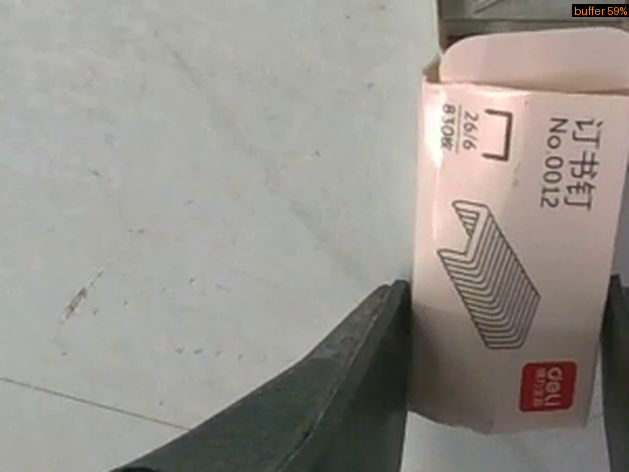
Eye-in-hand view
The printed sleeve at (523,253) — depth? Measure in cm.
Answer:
12.4
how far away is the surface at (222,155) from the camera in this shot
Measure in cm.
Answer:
14.8
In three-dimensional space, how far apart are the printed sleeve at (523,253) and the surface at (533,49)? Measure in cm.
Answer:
2.9
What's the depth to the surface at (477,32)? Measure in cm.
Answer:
11.8
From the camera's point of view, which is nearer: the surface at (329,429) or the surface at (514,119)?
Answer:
surface at (329,429)
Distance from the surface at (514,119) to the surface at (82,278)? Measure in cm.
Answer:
8.0
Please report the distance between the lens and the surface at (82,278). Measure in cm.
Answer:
16.1
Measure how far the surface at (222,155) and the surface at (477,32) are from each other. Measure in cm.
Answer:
4.9
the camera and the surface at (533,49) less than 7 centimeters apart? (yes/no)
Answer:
no
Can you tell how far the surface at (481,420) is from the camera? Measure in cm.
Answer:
13.4
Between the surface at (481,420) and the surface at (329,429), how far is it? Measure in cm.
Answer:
5.2
